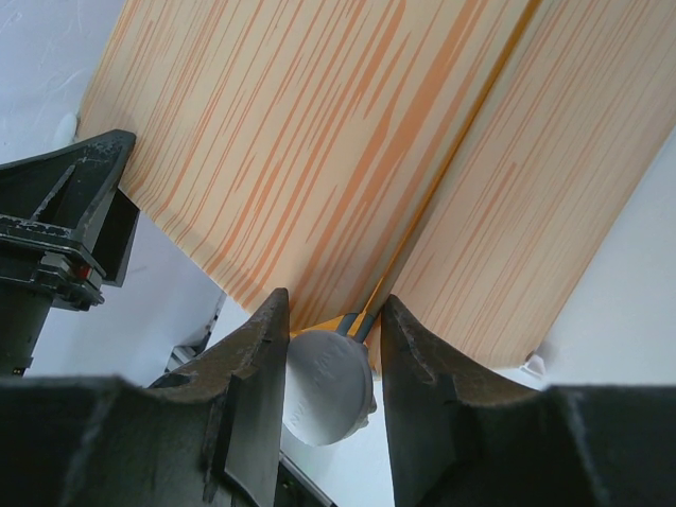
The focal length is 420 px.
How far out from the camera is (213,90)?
0.21 metres

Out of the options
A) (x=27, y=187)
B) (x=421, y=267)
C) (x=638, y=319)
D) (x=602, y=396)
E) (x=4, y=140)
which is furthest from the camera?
(x=4, y=140)

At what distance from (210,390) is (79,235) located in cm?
18.4

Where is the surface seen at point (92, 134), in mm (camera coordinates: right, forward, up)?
(-166, 280, 81)

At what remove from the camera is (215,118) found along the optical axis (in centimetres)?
20.3

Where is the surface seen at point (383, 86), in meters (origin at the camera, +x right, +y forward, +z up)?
(0.016, 0.146, 0.059)

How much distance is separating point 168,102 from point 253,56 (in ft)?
0.23

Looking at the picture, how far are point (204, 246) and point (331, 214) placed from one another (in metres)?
0.07

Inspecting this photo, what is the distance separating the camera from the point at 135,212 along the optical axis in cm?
29.5

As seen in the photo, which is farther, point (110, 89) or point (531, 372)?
point (531, 372)

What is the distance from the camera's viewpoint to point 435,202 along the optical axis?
14.8cm

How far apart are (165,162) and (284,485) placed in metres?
0.44

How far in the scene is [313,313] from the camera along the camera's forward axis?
0.495ft

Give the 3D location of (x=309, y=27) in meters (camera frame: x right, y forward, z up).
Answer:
(-0.012, 0.171, 0.094)

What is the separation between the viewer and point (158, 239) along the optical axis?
23.90 inches

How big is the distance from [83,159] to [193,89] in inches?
2.99

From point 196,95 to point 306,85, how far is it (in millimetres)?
81

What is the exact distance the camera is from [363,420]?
0.12 m

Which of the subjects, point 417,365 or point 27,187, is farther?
point 27,187

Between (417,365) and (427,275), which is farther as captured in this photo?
(427,275)

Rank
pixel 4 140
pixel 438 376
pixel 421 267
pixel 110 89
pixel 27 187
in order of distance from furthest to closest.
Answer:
pixel 4 140, pixel 110 89, pixel 27 187, pixel 421 267, pixel 438 376

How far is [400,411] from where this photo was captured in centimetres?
9.5

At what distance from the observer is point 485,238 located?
19.6 cm
